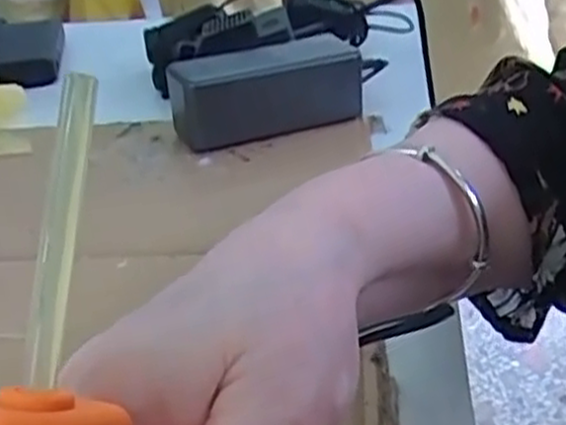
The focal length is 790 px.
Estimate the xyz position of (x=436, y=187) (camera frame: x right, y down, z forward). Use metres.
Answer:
(0.052, -0.009, 0.267)

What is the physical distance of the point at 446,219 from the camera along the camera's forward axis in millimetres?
267

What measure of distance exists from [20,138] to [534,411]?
111.0 centimetres

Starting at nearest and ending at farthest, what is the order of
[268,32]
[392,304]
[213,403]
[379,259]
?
[213,403] → [379,259] → [392,304] → [268,32]

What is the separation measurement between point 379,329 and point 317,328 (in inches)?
1.95

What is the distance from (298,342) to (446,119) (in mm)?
145

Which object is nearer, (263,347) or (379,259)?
(263,347)

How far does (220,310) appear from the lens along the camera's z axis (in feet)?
0.626

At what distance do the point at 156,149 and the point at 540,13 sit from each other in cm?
228.8

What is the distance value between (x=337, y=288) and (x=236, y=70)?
36.0 cm

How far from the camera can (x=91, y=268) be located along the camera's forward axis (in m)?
0.443

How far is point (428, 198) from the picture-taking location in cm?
26.3

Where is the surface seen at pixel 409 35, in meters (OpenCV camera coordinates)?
(0.111, -0.156, 0.698)

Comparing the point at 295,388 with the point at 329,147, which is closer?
the point at 295,388

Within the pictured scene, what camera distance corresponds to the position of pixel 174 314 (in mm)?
191

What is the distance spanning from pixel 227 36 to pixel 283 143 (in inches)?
4.09

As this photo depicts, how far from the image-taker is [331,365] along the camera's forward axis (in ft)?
0.638

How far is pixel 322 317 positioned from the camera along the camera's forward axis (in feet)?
0.654

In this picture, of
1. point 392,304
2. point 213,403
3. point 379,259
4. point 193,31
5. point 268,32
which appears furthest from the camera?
point 193,31

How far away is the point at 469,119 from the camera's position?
0.993 ft

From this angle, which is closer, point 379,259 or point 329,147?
point 379,259

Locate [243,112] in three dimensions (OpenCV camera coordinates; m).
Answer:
(-0.027, -0.067, 0.534)

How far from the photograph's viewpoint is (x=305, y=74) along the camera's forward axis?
1.796ft
